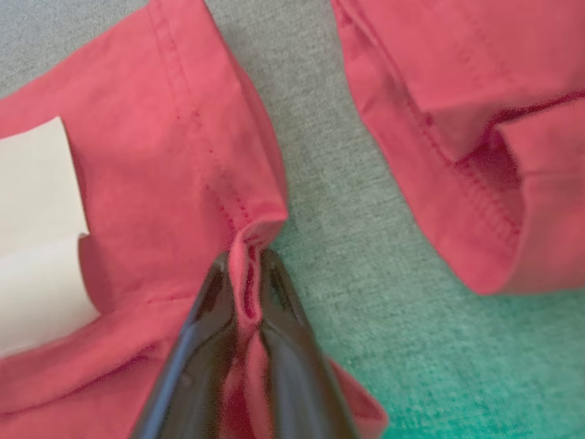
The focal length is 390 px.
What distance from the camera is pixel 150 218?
9.5 centimetres

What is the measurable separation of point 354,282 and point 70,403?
2.98 inches

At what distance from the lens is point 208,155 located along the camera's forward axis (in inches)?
3.70

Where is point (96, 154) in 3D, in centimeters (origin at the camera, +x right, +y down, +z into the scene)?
(-5.3, -1.8, 10.0)

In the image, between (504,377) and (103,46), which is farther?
(103,46)

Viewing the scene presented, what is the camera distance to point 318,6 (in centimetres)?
12.9

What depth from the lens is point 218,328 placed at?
0.077 metres

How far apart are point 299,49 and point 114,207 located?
7.4 centimetres

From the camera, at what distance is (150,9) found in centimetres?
11.6

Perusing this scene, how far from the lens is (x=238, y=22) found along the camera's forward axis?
0.436 ft

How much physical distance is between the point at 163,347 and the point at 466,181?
8.0 centimetres

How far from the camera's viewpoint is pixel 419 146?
0.102 m

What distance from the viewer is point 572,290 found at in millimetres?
88

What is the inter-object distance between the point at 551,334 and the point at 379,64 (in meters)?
0.074

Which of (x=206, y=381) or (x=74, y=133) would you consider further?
(x=74, y=133)

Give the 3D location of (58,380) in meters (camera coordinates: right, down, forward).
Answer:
(-0.056, 0.039, 0.086)

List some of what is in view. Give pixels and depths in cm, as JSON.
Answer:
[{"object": "white label", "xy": [31, 231], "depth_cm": 9.4}]

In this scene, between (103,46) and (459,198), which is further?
(103,46)
